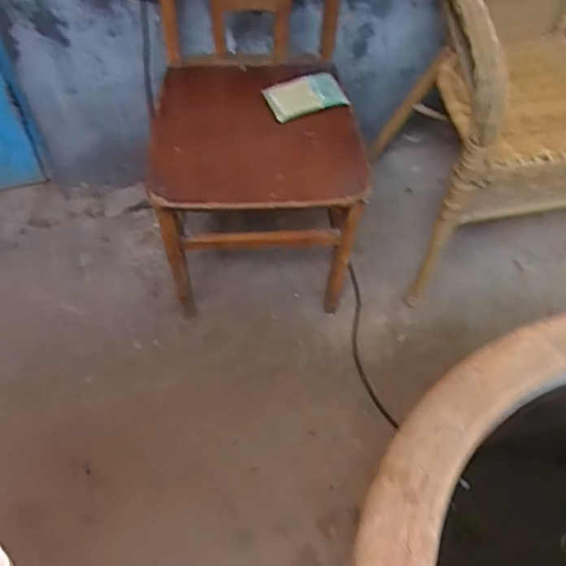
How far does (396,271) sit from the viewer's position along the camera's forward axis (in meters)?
1.41

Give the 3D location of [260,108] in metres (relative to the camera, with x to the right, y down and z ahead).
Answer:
(-0.043, -0.332, 1.036)

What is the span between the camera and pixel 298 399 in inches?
43.15

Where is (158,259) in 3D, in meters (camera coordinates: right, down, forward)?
(-0.294, -0.056, 1.281)

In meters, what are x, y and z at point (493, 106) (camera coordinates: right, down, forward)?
(0.322, -0.269, 0.833)

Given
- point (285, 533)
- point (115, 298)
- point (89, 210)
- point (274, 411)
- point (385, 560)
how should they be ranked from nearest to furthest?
1. point (385, 560)
2. point (285, 533)
3. point (274, 411)
4. point (115, 298)
5. point (89, 210)

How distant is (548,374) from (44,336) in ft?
3.23

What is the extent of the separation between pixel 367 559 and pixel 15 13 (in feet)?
3.55

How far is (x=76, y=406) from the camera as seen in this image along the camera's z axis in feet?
3.46

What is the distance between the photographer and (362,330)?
1.22m

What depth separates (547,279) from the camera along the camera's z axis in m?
1.42

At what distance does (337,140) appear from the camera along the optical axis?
1033mm

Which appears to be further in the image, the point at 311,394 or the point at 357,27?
the point at 357,27

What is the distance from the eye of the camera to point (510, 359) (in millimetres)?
538

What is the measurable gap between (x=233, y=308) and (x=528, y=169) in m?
0.65

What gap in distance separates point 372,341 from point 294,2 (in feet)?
2.36

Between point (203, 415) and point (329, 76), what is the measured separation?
0.70 metres

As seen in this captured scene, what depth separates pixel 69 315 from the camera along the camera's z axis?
118.4cm

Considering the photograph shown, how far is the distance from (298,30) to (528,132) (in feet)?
1.68

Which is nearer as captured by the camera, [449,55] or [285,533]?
[285,533]

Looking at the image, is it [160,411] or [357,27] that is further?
[357,27]

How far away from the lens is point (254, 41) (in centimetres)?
110.3

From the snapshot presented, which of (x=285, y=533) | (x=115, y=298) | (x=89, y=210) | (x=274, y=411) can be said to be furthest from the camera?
(x=89, y=210)
